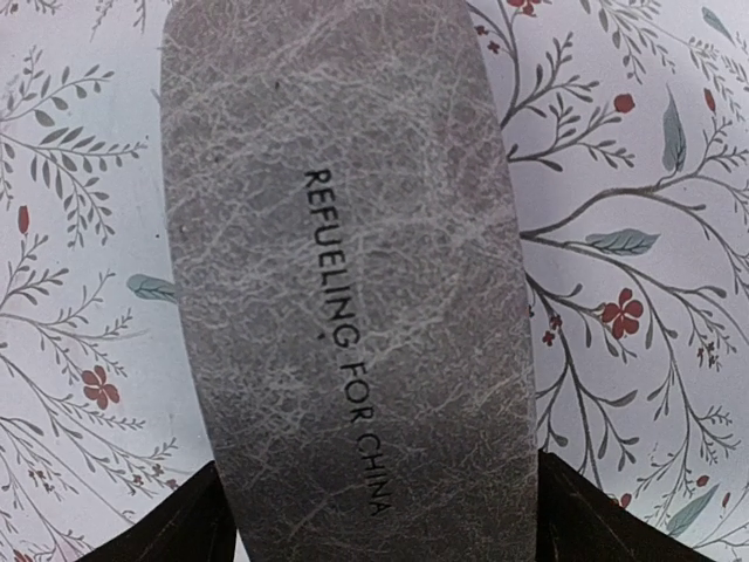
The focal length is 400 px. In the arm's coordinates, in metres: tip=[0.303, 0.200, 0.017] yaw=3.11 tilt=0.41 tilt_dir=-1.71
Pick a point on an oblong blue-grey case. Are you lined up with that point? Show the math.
Oblong blue-grey case: pixel (344, 228)
Spot straight below the gripper: (381, 482)
Error right in the image ≈ -0.006 m
Error up in the image ≈ 0.062 m
Image right, in the arm's axes = (cos(yaw), sin(yaw)) = (cos(3.11), sin(3.11)) = (-1.000, 0.032)
Image up, in the arm's axes = (-sin(yaw), cos(yaw)) = (-0.032, -1.000)
Move = error right * image right + error up * image up = -0.006 * (-1.000, 0.032) + 0.062 * (-0.032, -1.000) = (0.004, -0.062) m
Goal = tip + move = (0.303, 0.200) + (0.004, -0.062) = (0.307, 0.138) m
Distance to move = sqrt(0.004^2 + (-0.062)^2) = 0.062 m
Lined up (within 0.02 m)? 0.062 >= 0.02, so no
